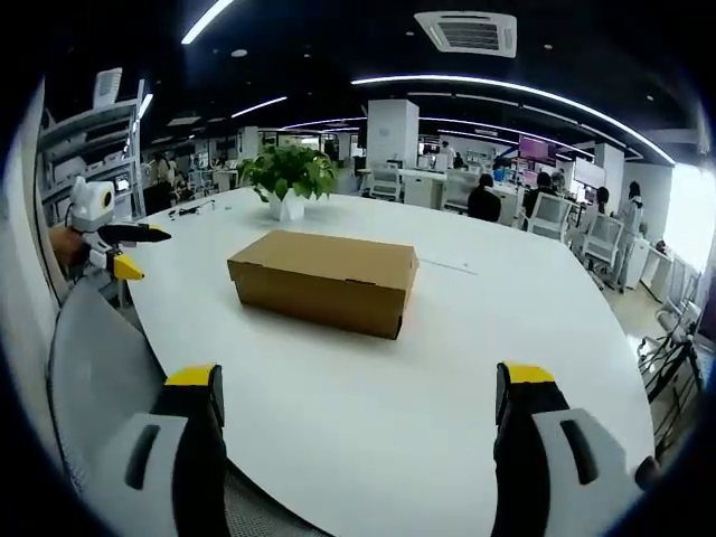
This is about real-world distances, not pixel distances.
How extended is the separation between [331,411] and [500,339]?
283 millimetres

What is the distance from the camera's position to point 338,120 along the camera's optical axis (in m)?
5.348

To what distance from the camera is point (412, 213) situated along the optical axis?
40.16 inches

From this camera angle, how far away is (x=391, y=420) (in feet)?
0.713

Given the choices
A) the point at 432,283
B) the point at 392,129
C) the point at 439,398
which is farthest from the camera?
the point at 392,129

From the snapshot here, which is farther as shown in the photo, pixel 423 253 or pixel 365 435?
pixel 423 253

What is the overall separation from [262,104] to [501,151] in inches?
249.29

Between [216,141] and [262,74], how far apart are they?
314.1 centimetres

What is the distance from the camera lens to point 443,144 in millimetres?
5440

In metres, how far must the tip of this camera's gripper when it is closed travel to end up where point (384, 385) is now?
0.165

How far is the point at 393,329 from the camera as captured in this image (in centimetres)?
32.8

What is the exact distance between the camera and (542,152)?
2.153 metres

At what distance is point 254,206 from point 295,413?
1.137m

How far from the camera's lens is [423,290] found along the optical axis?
0.460m

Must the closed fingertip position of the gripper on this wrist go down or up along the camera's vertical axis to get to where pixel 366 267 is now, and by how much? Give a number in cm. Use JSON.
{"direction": "up", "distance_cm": 5.0}

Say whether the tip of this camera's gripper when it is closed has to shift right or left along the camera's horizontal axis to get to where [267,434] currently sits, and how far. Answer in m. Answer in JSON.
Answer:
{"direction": "left", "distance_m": 0.108}

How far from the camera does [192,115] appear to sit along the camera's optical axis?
4055 millimetres

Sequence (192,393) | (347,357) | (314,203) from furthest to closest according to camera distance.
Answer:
(314,203)
(347,357)
(192,393)

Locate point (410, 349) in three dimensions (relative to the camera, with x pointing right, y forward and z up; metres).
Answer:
(0.074, 0.317, -0.122)

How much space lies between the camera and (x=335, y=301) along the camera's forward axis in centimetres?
33.3

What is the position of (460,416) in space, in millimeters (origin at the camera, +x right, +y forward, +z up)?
(118, 212, -176)

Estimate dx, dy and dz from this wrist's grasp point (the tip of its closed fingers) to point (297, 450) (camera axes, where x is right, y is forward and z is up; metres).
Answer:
(-0.074, 0.051, -0.133)

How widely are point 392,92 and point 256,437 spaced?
5.995 meters

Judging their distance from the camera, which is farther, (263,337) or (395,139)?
(395,139)

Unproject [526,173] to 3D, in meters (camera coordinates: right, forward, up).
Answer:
(2.301, 2.460, 1.243)

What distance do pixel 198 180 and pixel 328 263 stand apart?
625.5 cm

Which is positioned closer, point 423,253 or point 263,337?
point 263,337
